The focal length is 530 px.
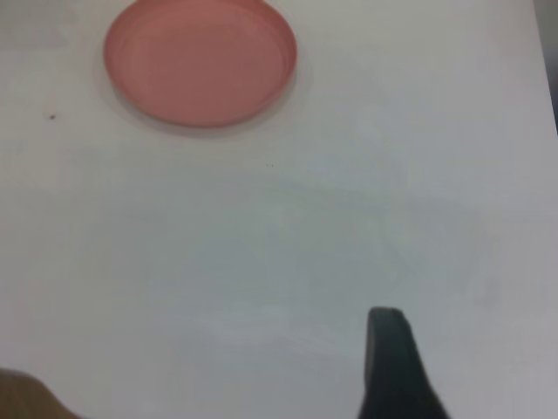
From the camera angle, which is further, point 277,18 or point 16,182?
point 277,18

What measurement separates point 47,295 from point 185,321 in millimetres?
116

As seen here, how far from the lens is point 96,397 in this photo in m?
0.403

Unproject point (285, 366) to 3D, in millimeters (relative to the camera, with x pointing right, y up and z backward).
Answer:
(9, -121, -422)

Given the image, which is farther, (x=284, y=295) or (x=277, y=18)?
(x=277, y=18)

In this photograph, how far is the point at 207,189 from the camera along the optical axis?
501 mm

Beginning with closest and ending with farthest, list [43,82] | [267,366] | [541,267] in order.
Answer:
[267,366], [541,267], [43,82]

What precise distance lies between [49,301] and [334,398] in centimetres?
24.3

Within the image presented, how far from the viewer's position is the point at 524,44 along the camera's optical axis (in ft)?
2.060

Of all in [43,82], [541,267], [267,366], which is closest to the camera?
[267,366]

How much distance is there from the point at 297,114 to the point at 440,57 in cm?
18.9

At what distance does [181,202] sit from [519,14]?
0.480 metres

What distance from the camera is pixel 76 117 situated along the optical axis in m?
0.535

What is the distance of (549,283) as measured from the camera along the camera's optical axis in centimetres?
47.2

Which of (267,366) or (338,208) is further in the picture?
(338,208)

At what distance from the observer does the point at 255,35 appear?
606 mm

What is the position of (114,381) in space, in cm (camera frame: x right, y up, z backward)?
(-12.2, -12.8, -40.9)

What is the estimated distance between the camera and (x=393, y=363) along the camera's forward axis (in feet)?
0.321

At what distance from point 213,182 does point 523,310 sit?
29.8cm

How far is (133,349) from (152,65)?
0.308 metres

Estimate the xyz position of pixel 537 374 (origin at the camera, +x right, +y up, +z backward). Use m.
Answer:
(0.212, -0.129, -0.431)

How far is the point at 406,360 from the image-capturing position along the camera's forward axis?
100 millimetres

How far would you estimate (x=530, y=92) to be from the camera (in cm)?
58.9
